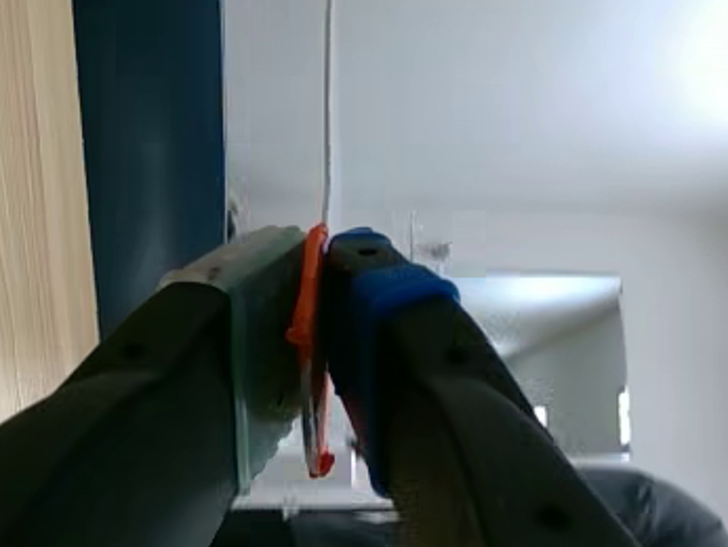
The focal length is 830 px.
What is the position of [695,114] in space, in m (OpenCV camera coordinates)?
(0.832, -0.399, 2.016)

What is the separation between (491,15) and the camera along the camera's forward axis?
5.410ft

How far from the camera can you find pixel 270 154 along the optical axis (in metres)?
2.40

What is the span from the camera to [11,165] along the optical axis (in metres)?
0.41

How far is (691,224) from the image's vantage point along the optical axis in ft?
9.00

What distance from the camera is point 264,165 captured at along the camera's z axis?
247.1cm

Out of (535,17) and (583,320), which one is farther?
(583,320)

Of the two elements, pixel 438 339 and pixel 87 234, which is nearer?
pixel 438 339

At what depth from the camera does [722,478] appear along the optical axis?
2.57 meters

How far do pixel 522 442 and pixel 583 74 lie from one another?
190.7 centimetres

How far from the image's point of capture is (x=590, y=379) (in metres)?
2.86

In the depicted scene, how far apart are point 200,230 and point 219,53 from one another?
133 millimetres

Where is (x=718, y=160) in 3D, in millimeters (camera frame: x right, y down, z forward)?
(1011, -321, 2291)

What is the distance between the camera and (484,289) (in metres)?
2.79

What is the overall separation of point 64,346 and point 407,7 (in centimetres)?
129.6

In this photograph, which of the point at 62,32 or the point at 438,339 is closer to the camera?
the point at 438,339

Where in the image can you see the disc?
(327, 97)

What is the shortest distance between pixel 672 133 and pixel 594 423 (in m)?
1.12
